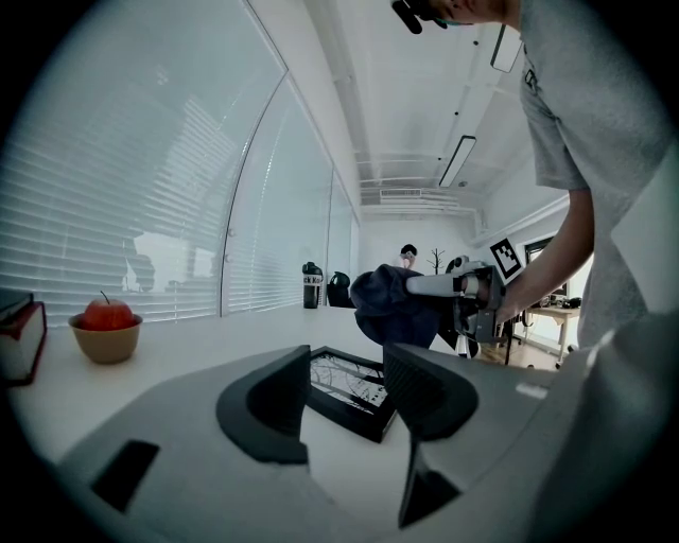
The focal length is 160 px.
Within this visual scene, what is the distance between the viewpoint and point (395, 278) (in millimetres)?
223

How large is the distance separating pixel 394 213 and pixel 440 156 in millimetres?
1559

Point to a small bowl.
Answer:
(105, 340)

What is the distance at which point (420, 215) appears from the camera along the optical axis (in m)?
3.35

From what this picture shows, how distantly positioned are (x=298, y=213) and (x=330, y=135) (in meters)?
1.24

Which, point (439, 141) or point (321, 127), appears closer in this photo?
point (321, 127)

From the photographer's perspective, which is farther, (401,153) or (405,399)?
(401,153)

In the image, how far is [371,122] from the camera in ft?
6.52

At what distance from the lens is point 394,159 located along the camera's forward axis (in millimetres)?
2693

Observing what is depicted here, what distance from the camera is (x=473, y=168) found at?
2294 mm

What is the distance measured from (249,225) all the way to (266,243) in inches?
5.52

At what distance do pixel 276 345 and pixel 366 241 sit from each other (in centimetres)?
338.9

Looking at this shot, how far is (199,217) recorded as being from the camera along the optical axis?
0.41m

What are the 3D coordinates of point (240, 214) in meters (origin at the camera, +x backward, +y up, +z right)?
(-0.575, 0.222, -0.419)

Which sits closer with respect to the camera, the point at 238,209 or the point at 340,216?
the point at 238,209

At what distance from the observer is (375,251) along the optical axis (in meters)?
3.45

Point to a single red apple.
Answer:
(107, 314)

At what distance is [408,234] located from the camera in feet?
11.00

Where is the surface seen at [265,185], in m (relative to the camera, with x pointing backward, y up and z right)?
(-0.710, 0.424, -0.386)
